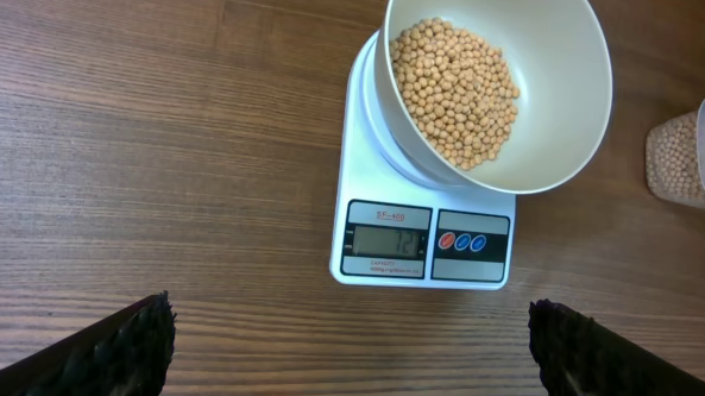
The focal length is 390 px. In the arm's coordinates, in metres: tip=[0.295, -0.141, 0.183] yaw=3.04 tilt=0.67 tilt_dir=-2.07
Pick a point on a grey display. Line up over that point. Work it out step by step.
Grey display: at (388, 242)
Spot straight below the gripper: (281, 267)
Offset right in the image ≈ 0.075 m
Offset up in the image ≈ 0.019 m
Image right, in the arm's axes = (cos(yaw), sin(yaw)) = (cos(3.04), sin(3.04)) = (-0.995, 0.101)
Image up, in the arm's axes = (-sin(yaw), cos(yaw)) = (-0.101, -0.995)
Move = offset right * image right + offset up * image up = 0.075 * (-0.995, 0.101) + 0.019 * (-0.101, -0.995) = (-0.077, -0.011) m
Target = tip + move = (0.295, -0.141) + (-0.077, -0.011) = (0.218, -0.152) m
Length of the move = sqrt((-0.077)^2 + (-0.011)^2) = 0.078 m
Lined up before the move (within 0.02 m)? 0.078 >= 0.02, so no
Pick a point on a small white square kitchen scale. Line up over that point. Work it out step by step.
Small white square kitchen scale: at (422, 227)
Spot straight below the gripper: (281, 267)
Offset right in the image ≈ 0.103 m
Offset up in the image ≈ 0.031 m
Image right, in the arm's axes = (cos(yaw), sin(yaw)) = (cos(3.04), sin(3.04)) = (-0.995, 0.101)
Image up, in the arm's axes = (-sin(yaw), cos(yaw)) = (-0.101, -0.995)
Move = offset right * image right + offset up * image up = 0.103 * (-0.995, 0.101) + 0.031 * (-0.101, -0.995) = (-0.106, -0.020) m
Target = tip + move = (0.295, -0.141) + (-0.106, -0.020) = (0.189, -0.161) m
Length of the move = sqrt((-0.106)^2 + (-0.020)^2) = 0.108 m
Lined up before the move (within 0.02 m)? 0.108 >= 0.02, so no
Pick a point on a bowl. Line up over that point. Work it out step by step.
Bowl: at (522, 5)
Spot straight below the gripper: (281, 267)
Offset right in the image ≈ 0.160 m
Offset up in the image ≈ 0.193 m
Image right, in the arm's axes = (cos(yaw), sin(yaw)) = (cos(3.04), sin(3.04)) = (-0.995, 0.101)
Image up, in the arm's axes = (-sin(yaw), cos(yaw)) = (-0.101, -0.995)
Move = offset right * image right + offset up * image up = 0.160 * (-0.995, 0.101) + 0.193 * (-0.101, -0.995) = (-0.179, -0.176) m
Target = tip + move = (0.295, -0.141) + (-0.179, -0.176) = (0.116, -0.317) m
Length of the move = sqrt((-0.179)^2 + (-0.176)^2) = 0.251 m
Lined up before the move (within 0.02 m)? 0.251 >= 0.02, so no
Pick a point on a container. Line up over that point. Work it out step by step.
Container: at (694, 142)
Spot straight below the gripper: (281, 267)
Offset right in the image ≈ 0.356 m
Offset up in the image ≈ 0.111 m
Image right, in the arm's axes = (cos(yaw), sin(yaw)) = (cos(3.04), sin(3.04)) = (-0.995, 0.101)
Image up, in the arm's axes = (-sin(yaw), cos(yaw)) = (-0.101, -0.995)
Move = offset right * image right + offset up * image up = 0.356 * (-0.995, 0.101) + 0.111 * (-0.101, -0.995) = (-0.365, -0.074) m
Target = tip + move = (0.295, -0.141) + (-0.365, -0.074) = (-0.070, -0.215) m
Length of the move = sqrt((-0.365)^2 + (-0.074)^2) = 0.372 m
Lined up before the move (within 0.02 m)? 0.372 >= 0.02, so no
